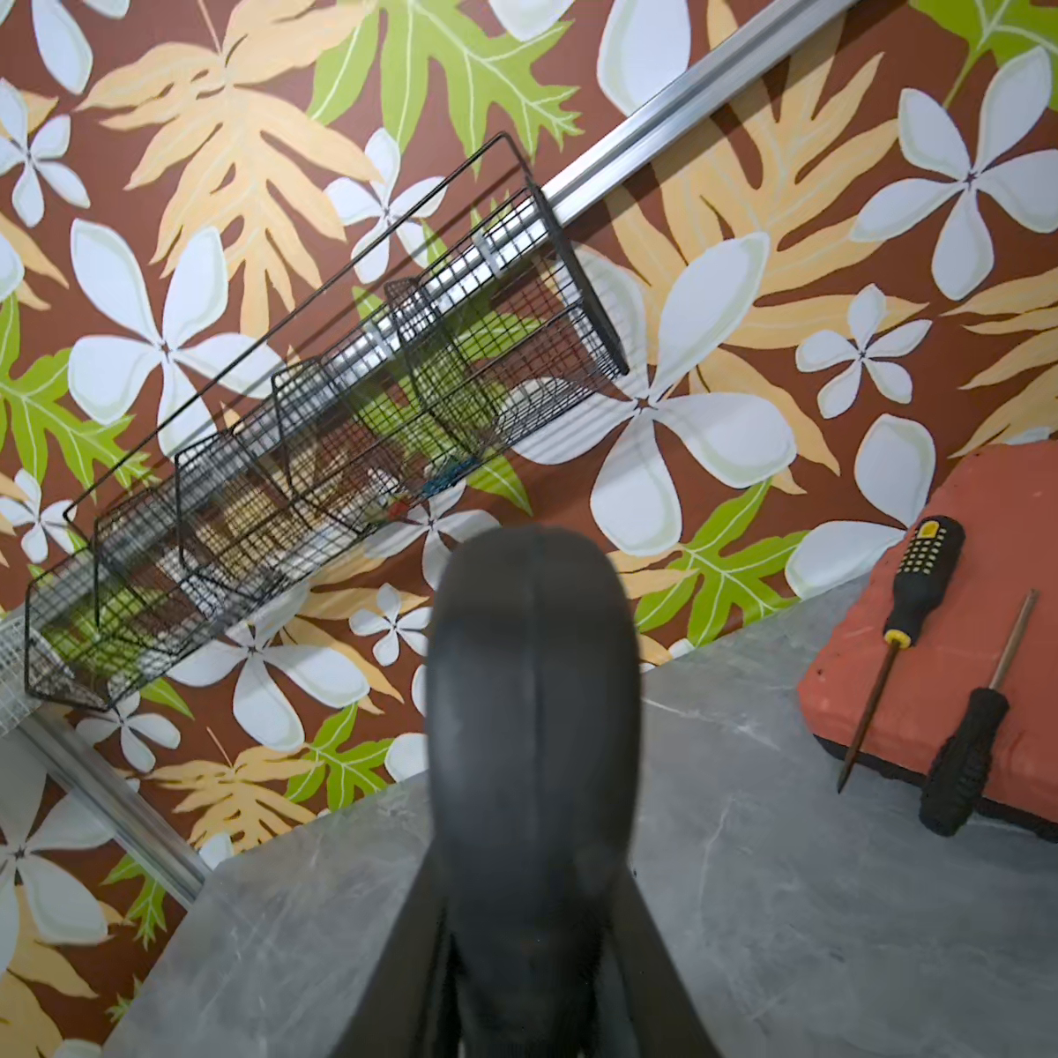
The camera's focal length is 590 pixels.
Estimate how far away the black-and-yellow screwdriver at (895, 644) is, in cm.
36.3
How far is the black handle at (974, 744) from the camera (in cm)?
28.9
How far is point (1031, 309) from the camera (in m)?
0.461
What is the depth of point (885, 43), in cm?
41.1
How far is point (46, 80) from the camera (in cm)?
47.6
